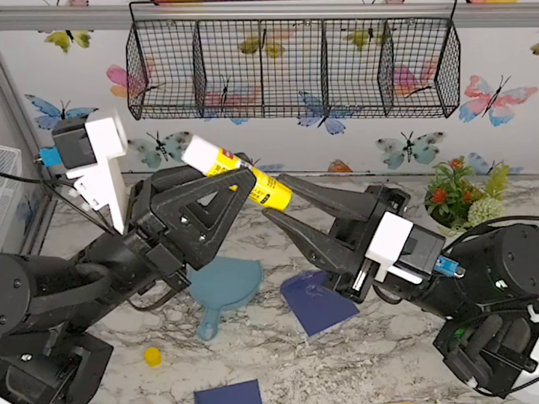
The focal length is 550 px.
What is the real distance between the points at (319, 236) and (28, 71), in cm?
87.0
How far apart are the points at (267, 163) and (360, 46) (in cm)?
36.8
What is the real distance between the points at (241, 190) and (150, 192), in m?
0.07
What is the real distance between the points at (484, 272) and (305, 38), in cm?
66.6
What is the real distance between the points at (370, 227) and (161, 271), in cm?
16.9
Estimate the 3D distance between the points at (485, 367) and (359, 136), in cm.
78.6
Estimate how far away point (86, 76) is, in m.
1.06
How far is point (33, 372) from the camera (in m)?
0.45
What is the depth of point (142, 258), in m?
0.41
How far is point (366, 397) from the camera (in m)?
0.92
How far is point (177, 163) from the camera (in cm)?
125.0
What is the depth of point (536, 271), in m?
0.43
